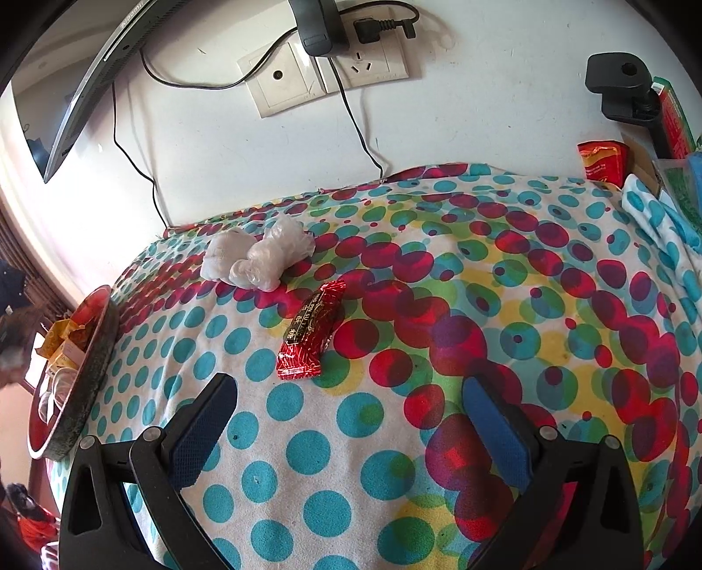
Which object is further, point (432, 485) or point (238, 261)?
point (238, 261)

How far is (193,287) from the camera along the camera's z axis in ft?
0.86

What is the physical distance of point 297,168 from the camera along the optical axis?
0.988 ft

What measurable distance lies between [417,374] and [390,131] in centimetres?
24.4

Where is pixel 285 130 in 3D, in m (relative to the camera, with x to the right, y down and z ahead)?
(-0.075, -0.193, 0.264)

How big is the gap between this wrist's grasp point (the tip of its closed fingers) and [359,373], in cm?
1.6

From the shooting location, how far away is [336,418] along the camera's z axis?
129 millimetres

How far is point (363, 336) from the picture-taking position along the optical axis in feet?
0.52

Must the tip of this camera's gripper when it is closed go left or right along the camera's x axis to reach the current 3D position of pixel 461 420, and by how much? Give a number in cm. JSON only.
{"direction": "right", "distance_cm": 4.7}

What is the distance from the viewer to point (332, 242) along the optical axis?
0.23 meters

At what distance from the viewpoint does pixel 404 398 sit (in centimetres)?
12.6

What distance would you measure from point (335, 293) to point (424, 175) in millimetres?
188

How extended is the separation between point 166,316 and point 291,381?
0.19m

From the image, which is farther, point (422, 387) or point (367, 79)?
point (367, 79)

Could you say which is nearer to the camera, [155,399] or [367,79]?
[155,399]

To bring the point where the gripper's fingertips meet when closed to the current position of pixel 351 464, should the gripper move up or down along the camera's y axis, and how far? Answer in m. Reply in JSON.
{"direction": "down", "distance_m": 0.042}

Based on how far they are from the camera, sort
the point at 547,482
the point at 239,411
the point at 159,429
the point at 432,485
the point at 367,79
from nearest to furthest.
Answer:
1. the point at 547,482
2. the point at 159,429
3. the point at 432,485
4. the point at 239,411
5. the point at 367,79

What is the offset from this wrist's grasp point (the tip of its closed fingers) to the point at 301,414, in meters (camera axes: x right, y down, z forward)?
(-0.028, 0.027, 0.007)

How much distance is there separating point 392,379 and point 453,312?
0.163 feet

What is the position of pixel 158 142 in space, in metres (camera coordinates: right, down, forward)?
(-0.294, -0.237, 0.283)

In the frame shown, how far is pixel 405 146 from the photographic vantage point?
0.838 feet

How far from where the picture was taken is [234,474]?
11.8 cm

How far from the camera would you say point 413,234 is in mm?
205

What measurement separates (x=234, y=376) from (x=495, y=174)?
12.20 inches

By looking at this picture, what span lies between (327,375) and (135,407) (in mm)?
188

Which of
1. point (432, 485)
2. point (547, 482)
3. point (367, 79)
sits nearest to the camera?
point (547, 482)

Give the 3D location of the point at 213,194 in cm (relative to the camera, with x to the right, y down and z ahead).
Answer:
(-20.8, -15.7, 35.2)
